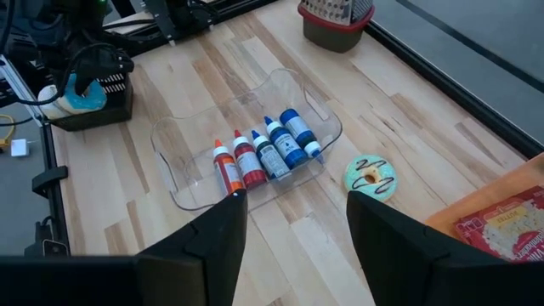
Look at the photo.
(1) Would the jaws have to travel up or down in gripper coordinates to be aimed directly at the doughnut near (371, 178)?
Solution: down
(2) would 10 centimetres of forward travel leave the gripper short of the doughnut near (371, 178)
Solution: yes
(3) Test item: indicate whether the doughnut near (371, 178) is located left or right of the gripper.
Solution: right
